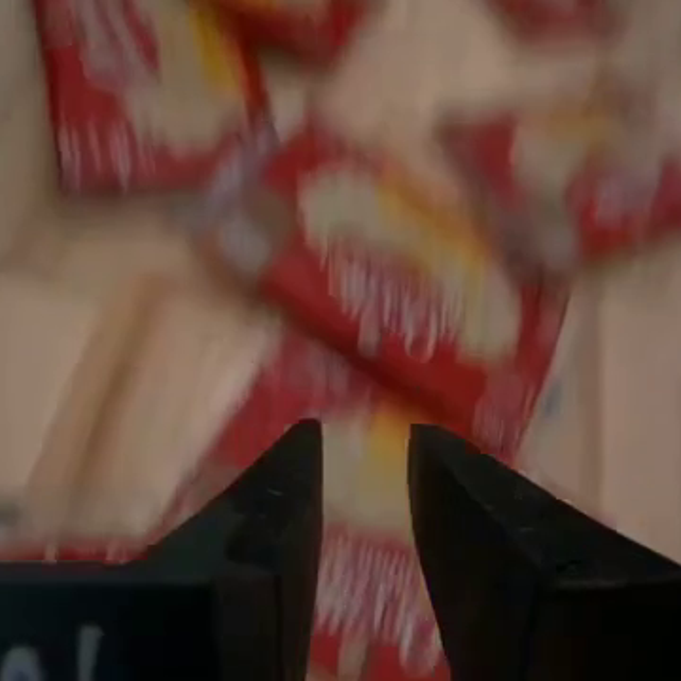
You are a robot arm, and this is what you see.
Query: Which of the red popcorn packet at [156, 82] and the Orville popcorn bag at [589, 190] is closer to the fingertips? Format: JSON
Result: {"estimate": "red popcorn packet"}
